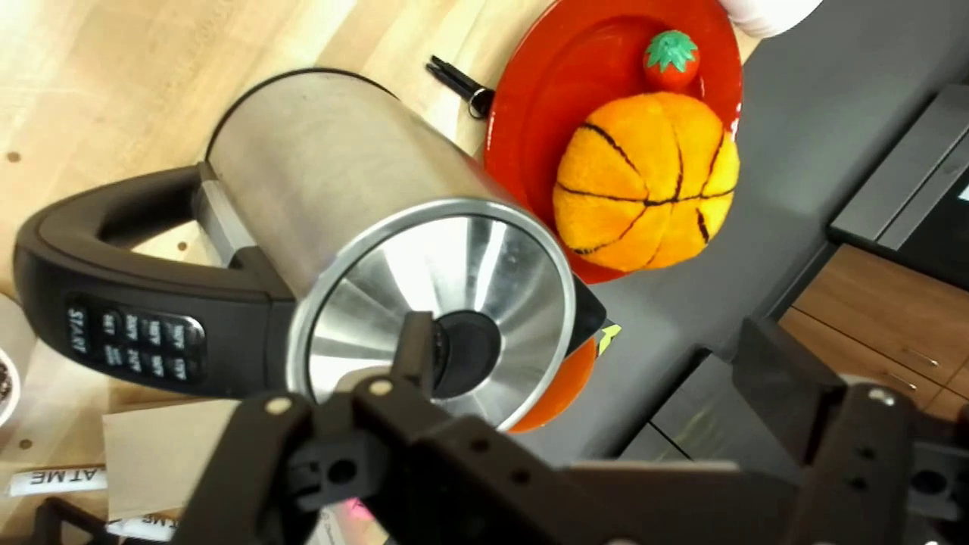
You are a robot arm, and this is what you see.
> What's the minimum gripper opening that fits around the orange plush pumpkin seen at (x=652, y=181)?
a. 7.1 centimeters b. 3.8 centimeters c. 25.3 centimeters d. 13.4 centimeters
d
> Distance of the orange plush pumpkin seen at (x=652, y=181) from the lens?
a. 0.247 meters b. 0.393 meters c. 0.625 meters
b
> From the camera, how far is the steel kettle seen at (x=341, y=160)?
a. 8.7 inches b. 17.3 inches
a
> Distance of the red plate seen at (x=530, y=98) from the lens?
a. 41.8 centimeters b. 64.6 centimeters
a
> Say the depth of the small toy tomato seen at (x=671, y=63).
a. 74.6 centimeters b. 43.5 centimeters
b
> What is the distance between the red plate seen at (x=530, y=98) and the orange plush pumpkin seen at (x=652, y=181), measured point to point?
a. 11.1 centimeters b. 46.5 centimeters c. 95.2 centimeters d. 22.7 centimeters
a
